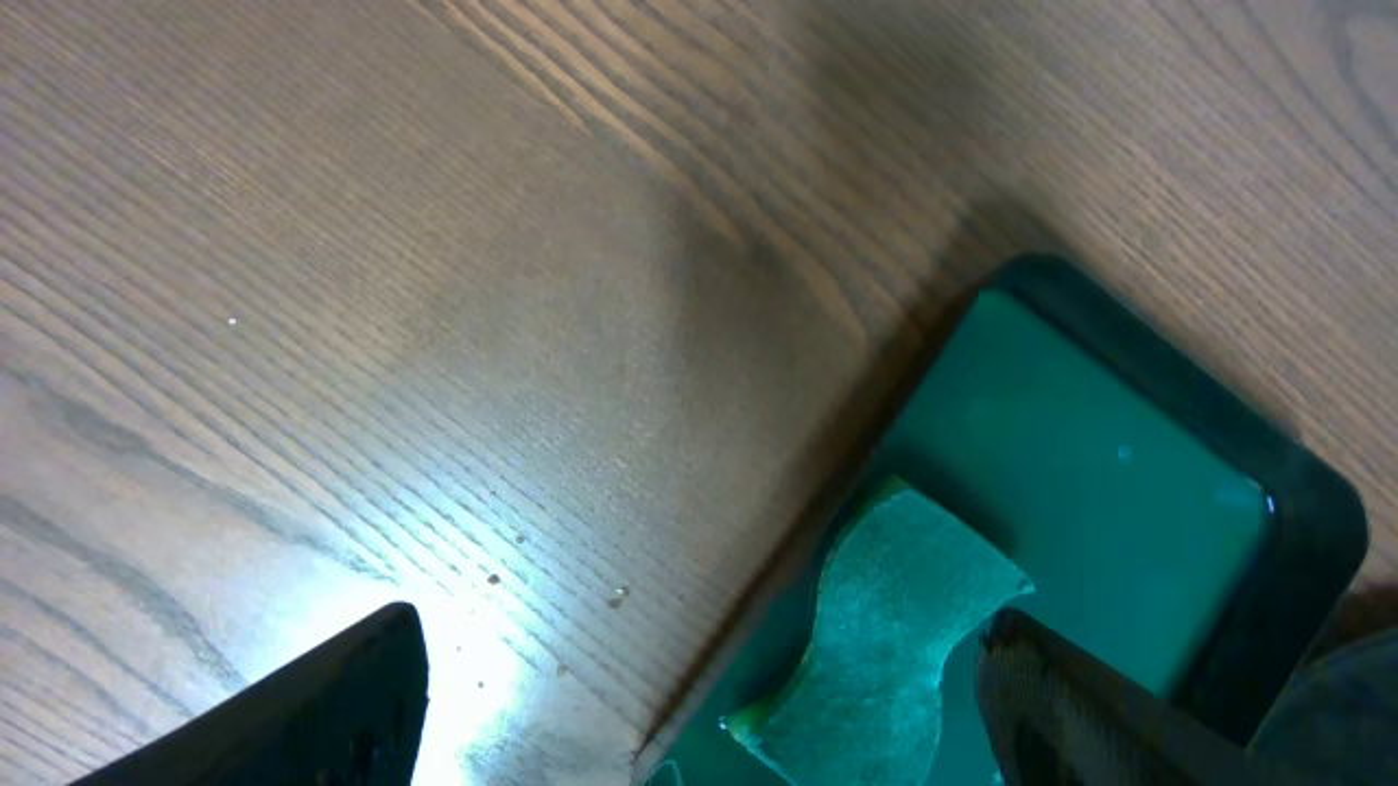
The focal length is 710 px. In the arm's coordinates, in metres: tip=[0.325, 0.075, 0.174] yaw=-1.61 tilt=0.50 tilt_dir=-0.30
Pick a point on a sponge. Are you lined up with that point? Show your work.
Sponge: at (920, 579)
Spot straight below the gripper: (634, 489)
Offset right in the picture ≈ 0.103 m
Offset up in the picture ≈ -0.030 m
Picture right, in the arm's axes = (cos(yaw), sin(yaw)) = (cos(-1.61), sin(-1.61)) = (-0.039, -0.999)
Picture up, in the arm's axes = (-sin(yaw), cos(yaw)) = (0.999, -0.039)
Move = offset right * picture right + offset up * picture up = 0.103 * (-0.039, -0.999) + (-0.030) * (0.999, -0.039) = (-0.034, -0.102) m
New position = tip + move = (0.325, 0.075) + (-0.034, -0.102) = (0.291, -0.027) m
Length of the move = sqrt((-0.034)^2 + (-0.102)^2) = 0.108 m
Lined up (within 0.02 m)? 0.108 >= 0.02, so no
